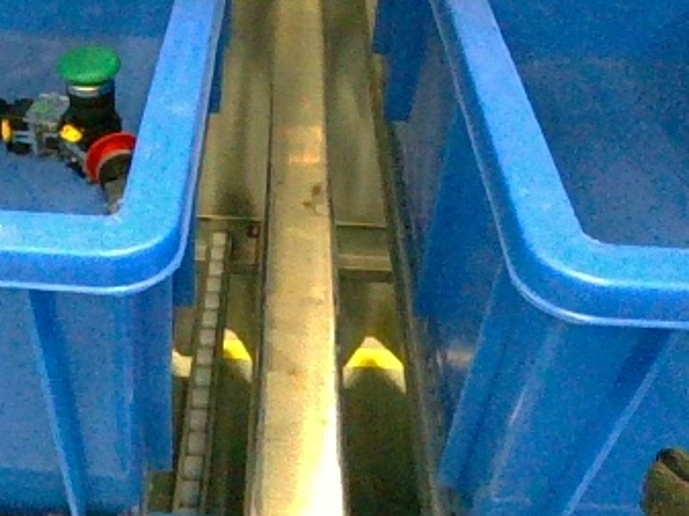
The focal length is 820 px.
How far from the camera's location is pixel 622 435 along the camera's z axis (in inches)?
11.18

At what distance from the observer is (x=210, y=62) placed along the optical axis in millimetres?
310

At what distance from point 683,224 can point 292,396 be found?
1.058 feet

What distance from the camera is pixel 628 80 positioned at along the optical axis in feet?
2.229

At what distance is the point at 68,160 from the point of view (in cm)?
50.9

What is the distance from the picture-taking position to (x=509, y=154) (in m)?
0.267

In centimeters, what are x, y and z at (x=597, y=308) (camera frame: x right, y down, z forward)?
(6.5, 1.3, 22.7)

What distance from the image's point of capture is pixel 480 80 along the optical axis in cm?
30.4

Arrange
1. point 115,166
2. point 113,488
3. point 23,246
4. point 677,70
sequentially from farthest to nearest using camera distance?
point 677,70 → point 115,166 → point 113,488 → point 23,246

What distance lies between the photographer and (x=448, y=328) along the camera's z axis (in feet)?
1.248

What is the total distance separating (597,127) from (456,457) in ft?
1.181

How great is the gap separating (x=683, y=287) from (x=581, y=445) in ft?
0.272

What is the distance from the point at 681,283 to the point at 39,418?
0.671 feet

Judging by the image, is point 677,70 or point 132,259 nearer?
point 132,259

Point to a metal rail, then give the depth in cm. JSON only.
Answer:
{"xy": [298, 295], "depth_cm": 39.2}

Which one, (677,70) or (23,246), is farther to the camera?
(677,70)

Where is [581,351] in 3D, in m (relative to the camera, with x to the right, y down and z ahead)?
(0.068, 0.027, 0.251)

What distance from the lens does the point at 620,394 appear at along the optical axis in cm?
26.1

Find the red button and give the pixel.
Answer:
(115,158)
